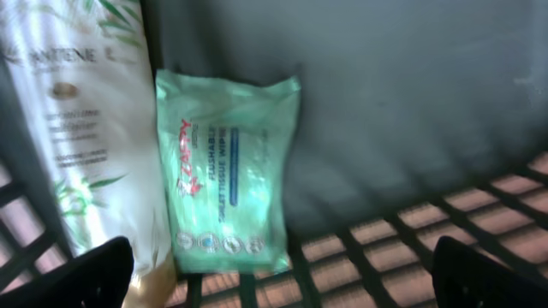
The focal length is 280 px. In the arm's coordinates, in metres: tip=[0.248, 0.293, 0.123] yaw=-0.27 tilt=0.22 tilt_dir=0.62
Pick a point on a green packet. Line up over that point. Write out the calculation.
Green packet: at (227, 120)
Where the gripper would land: (255, 173)
Error right in the image ≈ -0.017 m
Error up in the image ≈ 0.032 m
Image right, in the arm's axes = (cos(yaw), sin(yaw)) = (cos(-0.27), sin(-0.27)) = (0.964, -0.267)
Image up, in the arm's axes = (-sin(yaw), cos(yaw)) = (0.267, 0.964)
Move = error right * image right + error up * image up = -0.017 * (0.964, -0.267) + 0.032 * (0.267, 0.964) = (-0.008, 0.035) m
New position = tip + move = (0.248, 0.293) + (-0.008, 0.035) = (0.240, 0.328) m
Length of the move = sqrt((-0.008)^2 + 0.035^2) = 0.036 m
Lined up before the move (within 0.02 m)? 0.036 >= 0.02, so no
